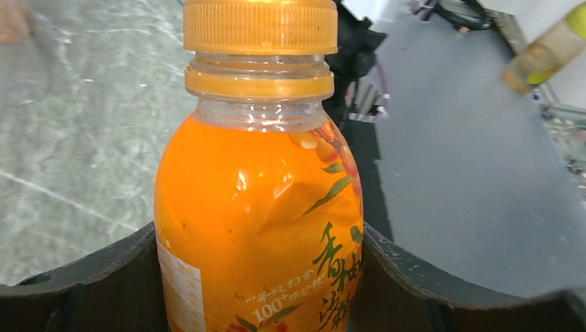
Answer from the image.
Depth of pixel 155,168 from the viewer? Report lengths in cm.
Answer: Around 41.7 centimetres.
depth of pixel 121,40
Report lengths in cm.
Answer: Looks like 50.0 centimetres.
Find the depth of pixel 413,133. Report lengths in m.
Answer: I'd say 0.570 metres.
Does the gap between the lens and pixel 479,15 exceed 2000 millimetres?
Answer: No.
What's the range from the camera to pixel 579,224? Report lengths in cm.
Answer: 58.3 centimetres or so.
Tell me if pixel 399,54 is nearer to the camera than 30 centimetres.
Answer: No.
